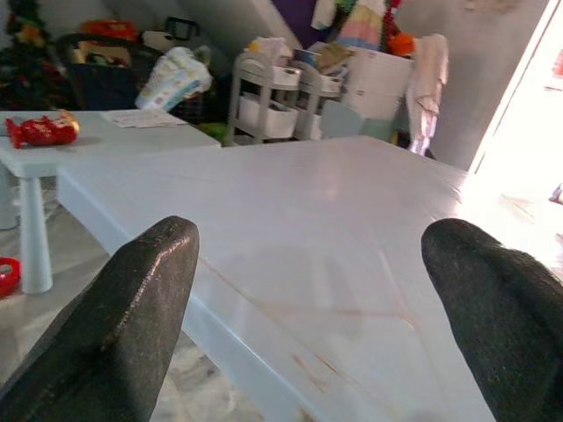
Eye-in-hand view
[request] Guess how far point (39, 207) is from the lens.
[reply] roughly 106 cm
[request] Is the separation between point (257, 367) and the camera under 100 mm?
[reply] no
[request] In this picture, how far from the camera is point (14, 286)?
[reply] roughly 116 cm
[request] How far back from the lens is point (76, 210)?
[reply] roughly 35 cm
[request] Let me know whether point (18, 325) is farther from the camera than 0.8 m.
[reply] yes
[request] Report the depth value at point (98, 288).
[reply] roughly 7 cm
